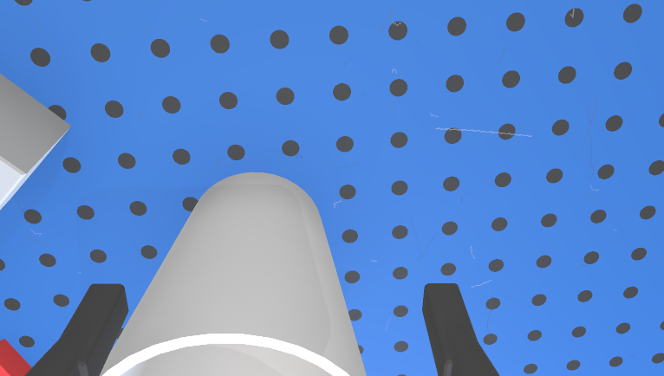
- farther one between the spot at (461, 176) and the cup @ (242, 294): the spot at (461, 176)
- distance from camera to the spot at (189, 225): 21 cm
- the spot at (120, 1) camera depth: 21 cm
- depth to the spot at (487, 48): 22 cm
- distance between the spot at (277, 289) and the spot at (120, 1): 12 cm
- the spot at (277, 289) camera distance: 16 cm
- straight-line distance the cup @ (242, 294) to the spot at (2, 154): 10 cm
